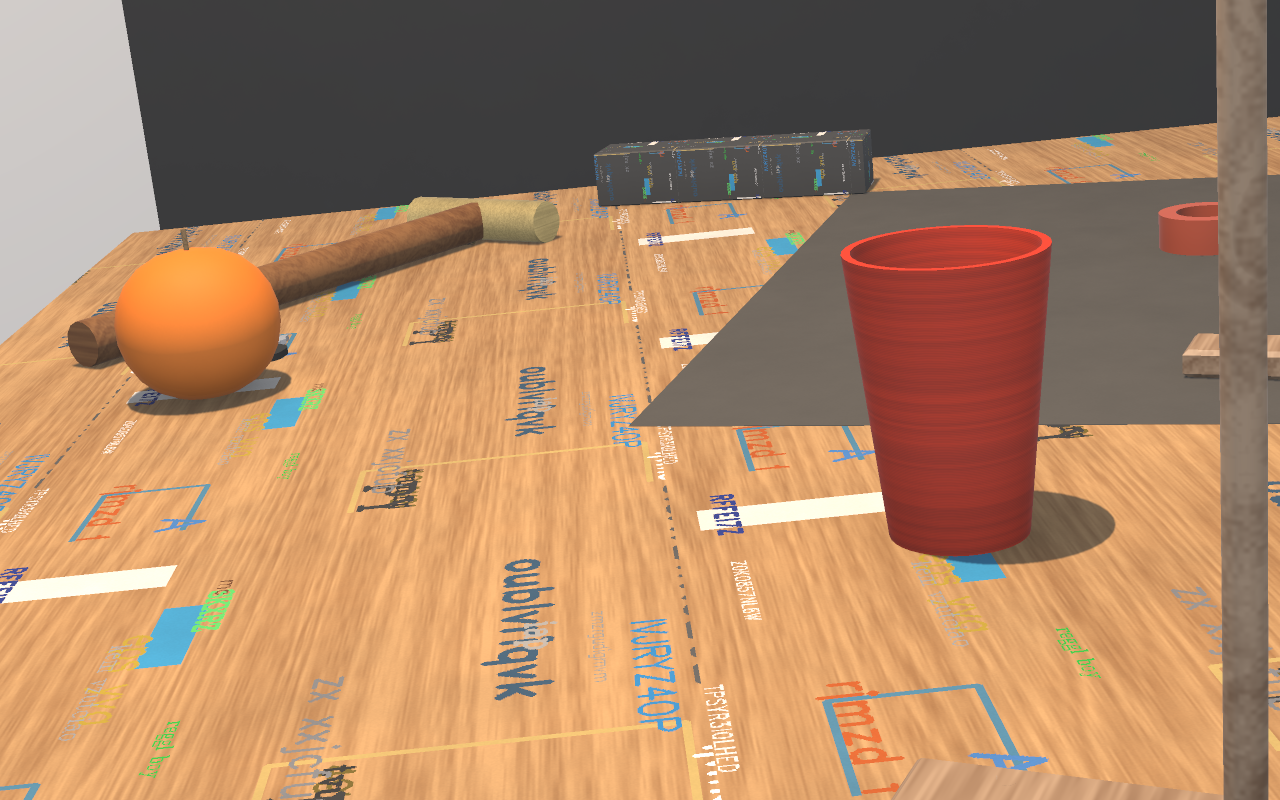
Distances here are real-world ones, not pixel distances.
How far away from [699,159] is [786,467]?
595 millimetres

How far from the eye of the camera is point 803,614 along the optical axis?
579mm

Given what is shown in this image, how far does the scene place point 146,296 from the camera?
0.866m

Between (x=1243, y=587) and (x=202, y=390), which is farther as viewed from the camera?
(x=202, y=390)

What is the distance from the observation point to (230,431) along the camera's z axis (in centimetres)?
84.2

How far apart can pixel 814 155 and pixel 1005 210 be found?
15.6 centimetres

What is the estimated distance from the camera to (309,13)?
1.492 m

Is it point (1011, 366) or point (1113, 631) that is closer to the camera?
point (1113, 631)

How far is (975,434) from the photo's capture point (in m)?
0.597

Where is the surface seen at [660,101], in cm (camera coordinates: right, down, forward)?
(1.7, -24.4, 152.3)

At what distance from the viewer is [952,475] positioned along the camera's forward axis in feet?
1.976

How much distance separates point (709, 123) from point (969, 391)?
966 mm

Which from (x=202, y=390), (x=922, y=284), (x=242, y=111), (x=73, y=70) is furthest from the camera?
(x=73, y=70)

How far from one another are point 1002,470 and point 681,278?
0.475 meters

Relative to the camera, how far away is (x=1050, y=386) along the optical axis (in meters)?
0.788

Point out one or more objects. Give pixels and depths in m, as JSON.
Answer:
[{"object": "box", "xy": [735, 168], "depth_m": 1.277}]

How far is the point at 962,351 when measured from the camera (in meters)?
0.586

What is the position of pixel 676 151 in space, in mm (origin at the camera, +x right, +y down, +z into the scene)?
(25, -171, 1283)
